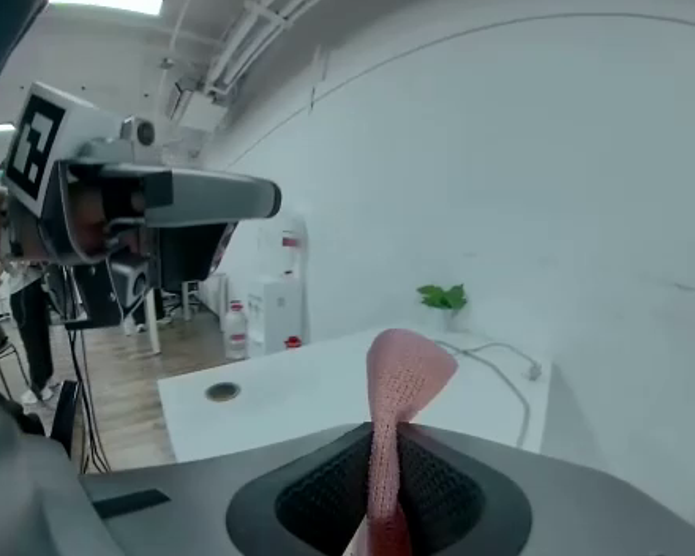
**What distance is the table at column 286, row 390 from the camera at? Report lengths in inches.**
16.9 inches.

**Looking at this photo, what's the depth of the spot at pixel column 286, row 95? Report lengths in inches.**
74.6 inches.

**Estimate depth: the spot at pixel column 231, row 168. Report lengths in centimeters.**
288.5 centimeters.

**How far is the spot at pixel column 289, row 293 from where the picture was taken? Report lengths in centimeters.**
159.2 centimeters.

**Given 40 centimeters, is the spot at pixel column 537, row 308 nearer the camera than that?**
No.

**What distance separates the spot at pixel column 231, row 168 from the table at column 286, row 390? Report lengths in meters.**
3.226 meters.

